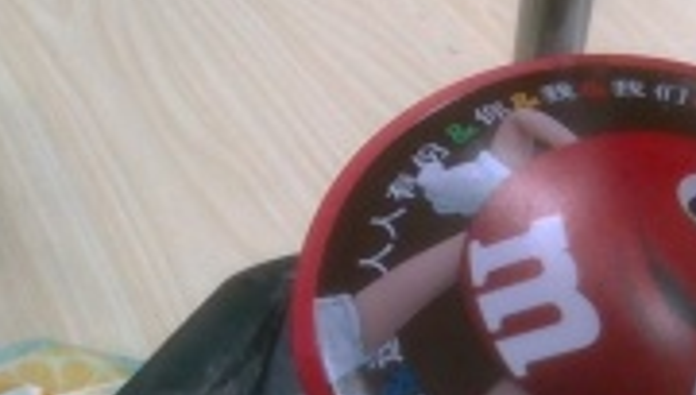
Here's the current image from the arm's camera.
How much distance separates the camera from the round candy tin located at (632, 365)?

70 millimetres.

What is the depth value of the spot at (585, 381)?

70 millimetres.

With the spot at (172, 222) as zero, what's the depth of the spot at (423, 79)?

62 millimetres.

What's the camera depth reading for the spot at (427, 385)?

73 millimetres.

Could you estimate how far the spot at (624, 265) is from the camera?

76 millimetres.

